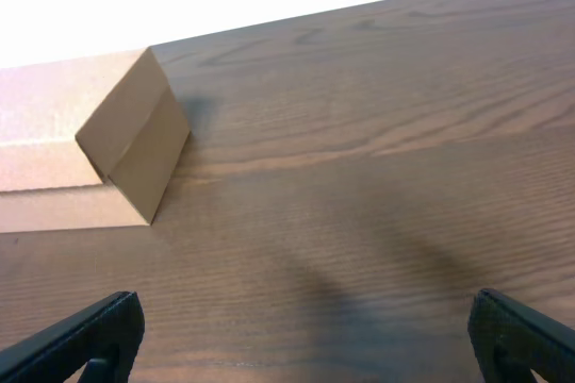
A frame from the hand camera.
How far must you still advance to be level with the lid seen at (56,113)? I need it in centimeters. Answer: roughly 17.7 cm
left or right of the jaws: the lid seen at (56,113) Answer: left
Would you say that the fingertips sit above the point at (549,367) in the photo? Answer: yes
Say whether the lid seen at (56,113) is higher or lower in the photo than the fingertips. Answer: higher
